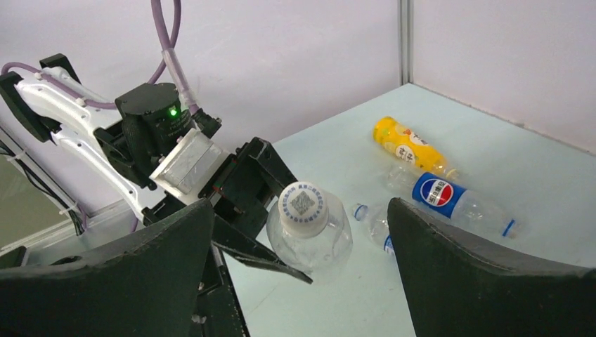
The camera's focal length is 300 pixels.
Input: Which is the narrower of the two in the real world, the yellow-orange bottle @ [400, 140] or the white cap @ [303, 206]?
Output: The white cap.
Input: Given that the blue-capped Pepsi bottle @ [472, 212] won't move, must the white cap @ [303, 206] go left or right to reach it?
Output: Right.
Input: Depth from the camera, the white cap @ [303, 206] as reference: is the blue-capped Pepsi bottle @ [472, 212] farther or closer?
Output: Farther.
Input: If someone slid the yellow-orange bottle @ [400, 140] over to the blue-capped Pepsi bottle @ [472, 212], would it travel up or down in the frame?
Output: Down.
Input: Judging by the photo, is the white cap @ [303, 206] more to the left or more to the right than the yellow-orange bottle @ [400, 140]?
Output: Left.
